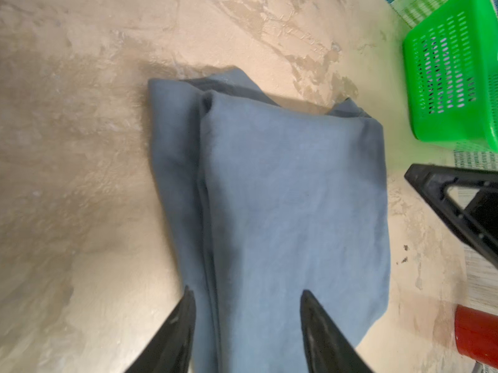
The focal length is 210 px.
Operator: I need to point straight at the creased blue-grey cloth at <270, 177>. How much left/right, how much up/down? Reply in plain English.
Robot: Needs 0.017 metres right and 0.027 metres up to point at the creased blue-grey cloth.
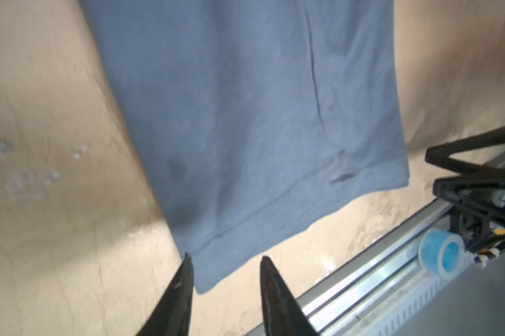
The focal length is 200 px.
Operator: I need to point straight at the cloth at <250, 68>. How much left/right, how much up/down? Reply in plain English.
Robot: Needs 0.017 metres right and 0.075 metres up to point at the cloth.
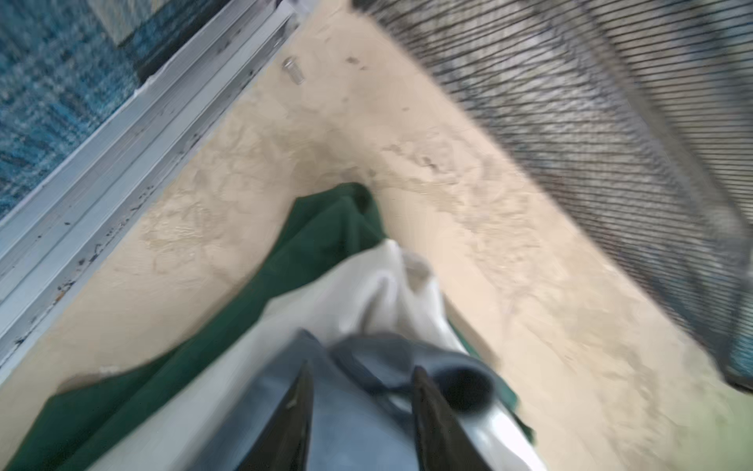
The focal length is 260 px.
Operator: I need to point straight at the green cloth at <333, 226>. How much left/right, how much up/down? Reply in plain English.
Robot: Needs 0.014 metres left and 0.023 metres up to point at the green cloth at <333, 226>.
